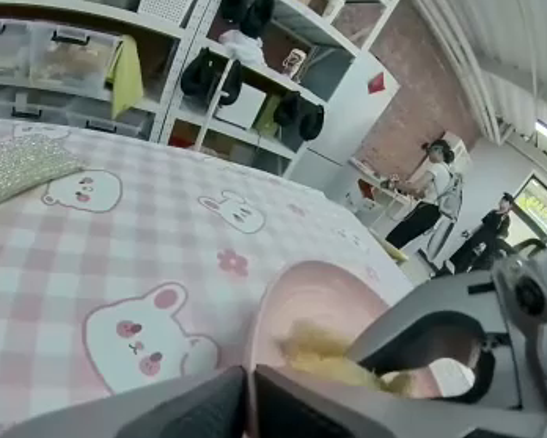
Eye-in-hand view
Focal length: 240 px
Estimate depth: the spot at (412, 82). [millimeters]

About 2512 mm.

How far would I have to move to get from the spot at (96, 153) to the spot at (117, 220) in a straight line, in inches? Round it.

About 5 in.

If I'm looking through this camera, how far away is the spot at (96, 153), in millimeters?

About 254 mm.

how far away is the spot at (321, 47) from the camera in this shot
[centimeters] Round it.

About 178 cm.

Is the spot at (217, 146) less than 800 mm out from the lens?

No.

